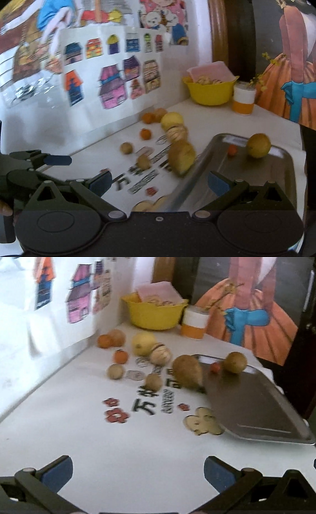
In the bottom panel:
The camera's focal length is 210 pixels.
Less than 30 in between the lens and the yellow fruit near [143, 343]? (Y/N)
Y
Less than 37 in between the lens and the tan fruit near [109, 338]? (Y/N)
Y
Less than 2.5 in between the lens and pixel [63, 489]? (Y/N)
N
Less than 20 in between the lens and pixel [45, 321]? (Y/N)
Y
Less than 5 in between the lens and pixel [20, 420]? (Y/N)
N
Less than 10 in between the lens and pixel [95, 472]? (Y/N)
Y
